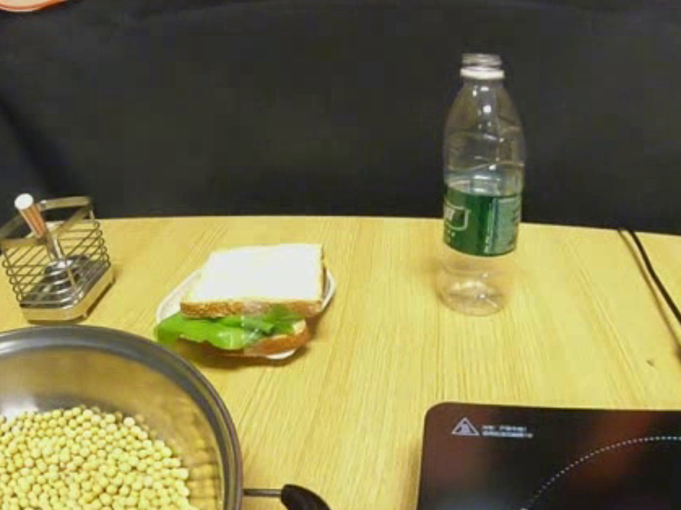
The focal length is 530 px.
The spot at pixel (x=628, y=392) appears at a camera distance of 340 millimetres.
The depth of the spot at pixel (x=69, y=46) is 605 millimetres.
The spot at pixel (x=25, y=215) and the spot at pixel (x=104, y=83) differ in depth, and the closer of them is the spot at pixel (x=25, y=215).
Going straight from the spot at pixel (x=25, y=215) to the spot at pixel (x=628, y=392) covers 482 millimetres.
